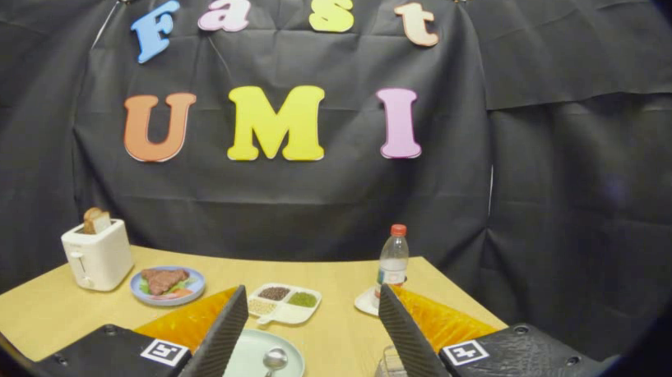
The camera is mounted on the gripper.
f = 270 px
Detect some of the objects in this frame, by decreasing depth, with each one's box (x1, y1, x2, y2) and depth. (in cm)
1. pink letter: [376, 88, 421, 159], 98.8 cm
2. orange letter: [394, 2, 439, 47], 96.9 cm
3. yellow letter: [227, 85, 324, 161], 95.7 cm
4. orange letter: [124, 93, 197, 162], 84.9 cm
5. blue plate: [130, 265, 206, 306], 53.9 cm
6. cooked steak: [141, 269, 189, 296], 49.7 cm
7. plastic bottle: [374, 224, 409, 301], 49.7 cm
8. white divided sauce dish: [248, 283, 322, 326], 48.9 cm

